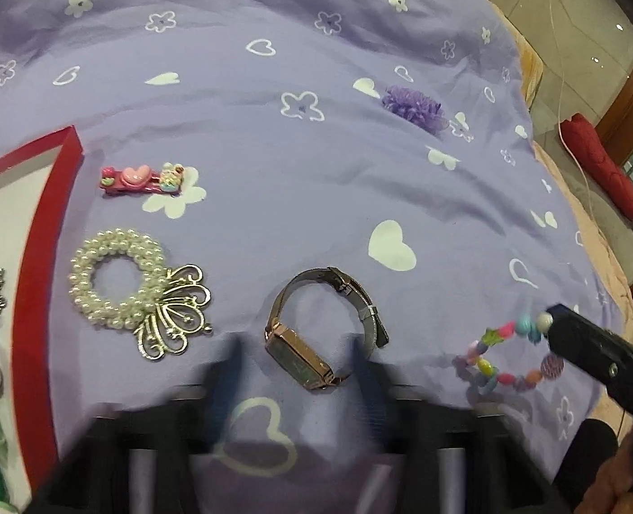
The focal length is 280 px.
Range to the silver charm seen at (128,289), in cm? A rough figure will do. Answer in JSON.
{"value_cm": 12}
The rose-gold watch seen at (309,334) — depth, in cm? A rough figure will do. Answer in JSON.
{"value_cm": 14}
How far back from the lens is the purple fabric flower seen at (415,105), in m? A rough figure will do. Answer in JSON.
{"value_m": 0.27}
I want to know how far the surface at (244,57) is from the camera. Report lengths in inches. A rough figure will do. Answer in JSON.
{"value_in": 10}
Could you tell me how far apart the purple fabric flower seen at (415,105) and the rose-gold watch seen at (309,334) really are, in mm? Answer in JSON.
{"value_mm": 280}
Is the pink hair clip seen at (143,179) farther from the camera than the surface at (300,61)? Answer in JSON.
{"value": false}
